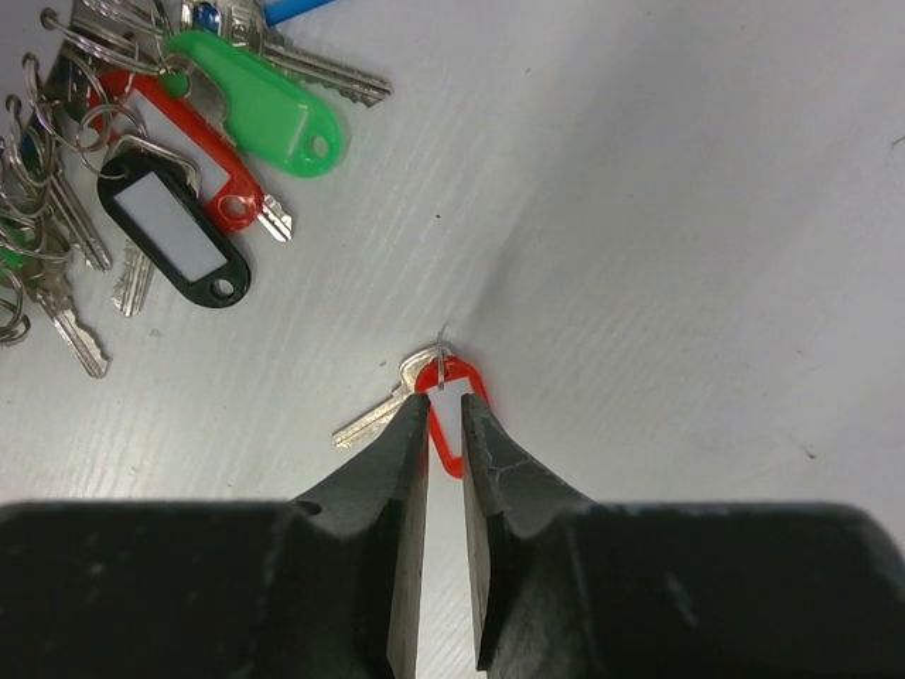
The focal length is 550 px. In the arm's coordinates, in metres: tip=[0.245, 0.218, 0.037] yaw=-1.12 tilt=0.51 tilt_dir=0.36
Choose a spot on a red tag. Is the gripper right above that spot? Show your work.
Red tag: pixel (450, 379)
Spot straight below the gripper: (441, 361)
Error right in the picture ≈ 0.003 m
Error up in the picture ≈ -0.007 m
Picture right, in the arm's axes = (cos(yaw), sin(yaw)) = (cos(-1.12), sin(-1.12)) = (0.436, -0.900)
Picture up, in the arm's axes = (-sin(yaw), cos(yaw)) = (0.900, 0.436)
Move = error right · picture right + error up · picture up = 0.003 · (0.436, -0.900) + (-0.007) · (0.900, 0.436) = (-0.005, -0.006) m
Goal = tip + move = (0.245, 0.218) + (-0.005, -0.006) = (0.240, 0.212) m
Distance to move = √((-0.005)² + (-0.006)²) = 0.008 m
Lined up (within 0.02 m)? 0.008 < 0.02, so yes
